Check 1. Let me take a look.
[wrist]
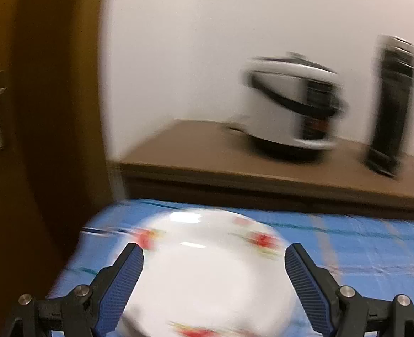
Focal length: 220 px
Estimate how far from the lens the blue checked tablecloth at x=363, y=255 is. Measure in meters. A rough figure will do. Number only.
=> 0.23
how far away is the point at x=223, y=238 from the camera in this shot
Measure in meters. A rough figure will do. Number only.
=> 0.26
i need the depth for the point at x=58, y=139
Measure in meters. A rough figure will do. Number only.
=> 0.31
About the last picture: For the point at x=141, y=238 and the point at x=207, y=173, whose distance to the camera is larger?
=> point at x=207, y=173
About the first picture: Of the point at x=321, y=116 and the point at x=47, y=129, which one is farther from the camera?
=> point at x=321, y=116
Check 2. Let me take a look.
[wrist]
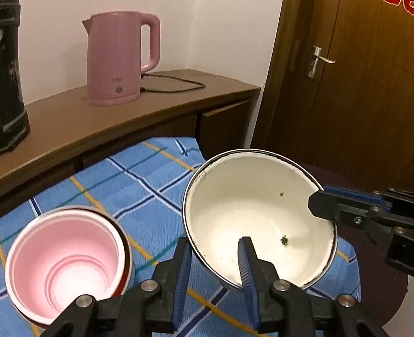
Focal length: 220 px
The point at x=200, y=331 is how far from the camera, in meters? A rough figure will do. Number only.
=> 0.16
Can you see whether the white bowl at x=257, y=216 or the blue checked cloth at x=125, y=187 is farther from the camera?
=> blue checked cloth
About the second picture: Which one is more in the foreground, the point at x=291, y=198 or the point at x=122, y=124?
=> point at x=291, y=198
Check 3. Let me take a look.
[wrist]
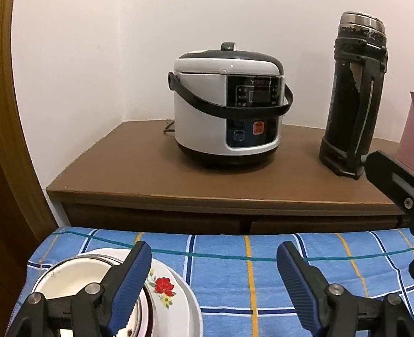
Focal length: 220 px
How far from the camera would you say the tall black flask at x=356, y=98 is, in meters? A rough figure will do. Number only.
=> 0.32
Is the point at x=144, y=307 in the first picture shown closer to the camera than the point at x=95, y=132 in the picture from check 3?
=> Yes
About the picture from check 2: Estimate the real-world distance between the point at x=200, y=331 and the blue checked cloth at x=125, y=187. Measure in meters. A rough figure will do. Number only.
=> 0.23
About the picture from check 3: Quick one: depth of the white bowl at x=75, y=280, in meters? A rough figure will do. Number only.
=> 0.16
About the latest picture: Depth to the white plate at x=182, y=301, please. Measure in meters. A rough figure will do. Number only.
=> 0.19
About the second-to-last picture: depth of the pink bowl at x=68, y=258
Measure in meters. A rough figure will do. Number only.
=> 0.19
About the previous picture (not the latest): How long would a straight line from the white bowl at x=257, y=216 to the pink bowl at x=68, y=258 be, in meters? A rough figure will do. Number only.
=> 0.20
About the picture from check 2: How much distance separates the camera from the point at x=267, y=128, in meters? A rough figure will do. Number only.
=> 0.88
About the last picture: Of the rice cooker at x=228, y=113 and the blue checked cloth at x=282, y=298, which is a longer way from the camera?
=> rice cooker
